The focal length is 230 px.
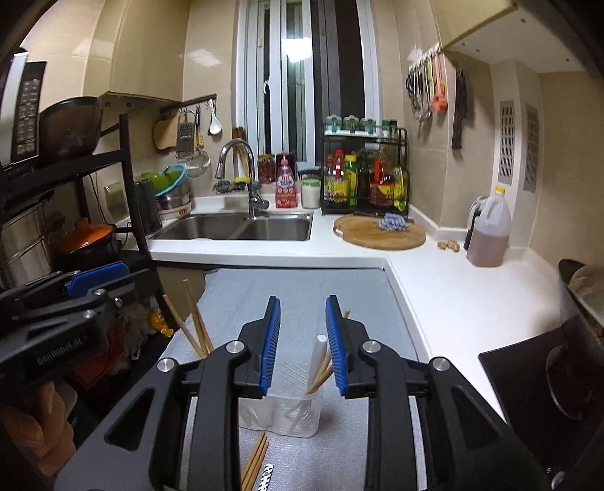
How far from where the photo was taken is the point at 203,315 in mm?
507

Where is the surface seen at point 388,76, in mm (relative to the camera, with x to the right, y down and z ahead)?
(441, -872, 885)

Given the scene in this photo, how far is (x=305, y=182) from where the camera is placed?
43.49 inches

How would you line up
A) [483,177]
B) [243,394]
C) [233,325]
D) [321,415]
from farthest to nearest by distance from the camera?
[483,177] → [233,325] → [321,415] → [243,394]

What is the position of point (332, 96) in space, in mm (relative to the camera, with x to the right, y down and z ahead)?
(161, -807, 1043)

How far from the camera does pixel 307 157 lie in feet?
3.93

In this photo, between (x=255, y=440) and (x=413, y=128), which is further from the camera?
(x=413, y=128)

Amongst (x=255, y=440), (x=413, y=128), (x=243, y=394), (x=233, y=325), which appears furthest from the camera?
(x=413, y=128)

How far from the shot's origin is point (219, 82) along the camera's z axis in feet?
3.16

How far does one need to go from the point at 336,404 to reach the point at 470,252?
607mm

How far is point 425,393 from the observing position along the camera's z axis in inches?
2.43

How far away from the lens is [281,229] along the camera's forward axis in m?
1.06

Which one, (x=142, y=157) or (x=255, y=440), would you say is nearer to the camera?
(x=255, y=440)

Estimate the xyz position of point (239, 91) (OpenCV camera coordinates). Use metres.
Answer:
(-0.350, -0.871, 1.048)

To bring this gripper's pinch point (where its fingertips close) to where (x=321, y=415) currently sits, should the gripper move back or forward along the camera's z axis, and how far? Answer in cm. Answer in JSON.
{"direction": "forward", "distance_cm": 15.7}

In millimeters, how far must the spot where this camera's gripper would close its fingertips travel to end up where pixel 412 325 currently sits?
379

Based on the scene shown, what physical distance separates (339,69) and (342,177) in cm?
64.8

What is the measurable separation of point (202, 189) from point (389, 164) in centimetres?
99.6

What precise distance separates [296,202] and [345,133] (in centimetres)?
41.9

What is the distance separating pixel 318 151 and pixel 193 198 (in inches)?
29.74

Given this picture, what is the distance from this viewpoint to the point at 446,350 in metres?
0.32

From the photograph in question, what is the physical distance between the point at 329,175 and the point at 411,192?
38.5 centimetres

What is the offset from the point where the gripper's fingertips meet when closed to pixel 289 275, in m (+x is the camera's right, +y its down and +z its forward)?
(-0.037, 0.044, 0.534)

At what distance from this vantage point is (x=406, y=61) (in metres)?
0.75

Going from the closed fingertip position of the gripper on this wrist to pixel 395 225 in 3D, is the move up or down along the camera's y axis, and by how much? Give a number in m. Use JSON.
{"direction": "up", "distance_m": 0.117}

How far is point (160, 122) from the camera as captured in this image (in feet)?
3.39

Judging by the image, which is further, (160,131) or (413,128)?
(160,131)
